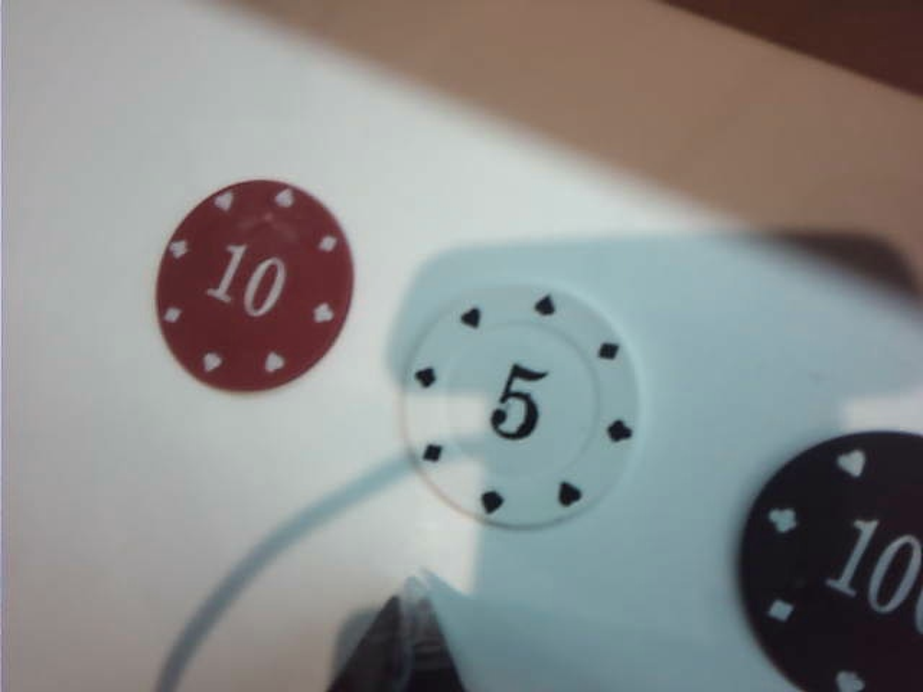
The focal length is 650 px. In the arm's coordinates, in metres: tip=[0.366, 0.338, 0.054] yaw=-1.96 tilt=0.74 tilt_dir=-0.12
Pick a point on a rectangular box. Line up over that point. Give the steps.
Rectangular box: at (692, 117)
Where the gripper would land: (433, 583)
Gap right in the picture ≈ 0.042 m
Gap up in the picture ≈ 0.074 m
Picture right, in the arm's axes = (cos(yaw), sin(yaw)) = (cos(-1.96), sin(-1.96)) = (-0.379, -0.925)
Picture up, in the arm's axes = (-sin(yaw), cos(yaw)) = (0.925, -0.379)
Move = gap right * picture right + gap up * picture up = 0.042 * (-0.379, -0.925) + 0.074 * (0.925, -0.379) = (0.053, -0.067) m
Target = tip + move = (0.366, 0.338) + (0.053, -0.067) = (0.419, 0.271) m
Length of the move = sqrt(0.053^2 + (-0.067)^2) = 0.085 m
Already lined up (within 0.02 m)? 0.085 >= 0.02, so no
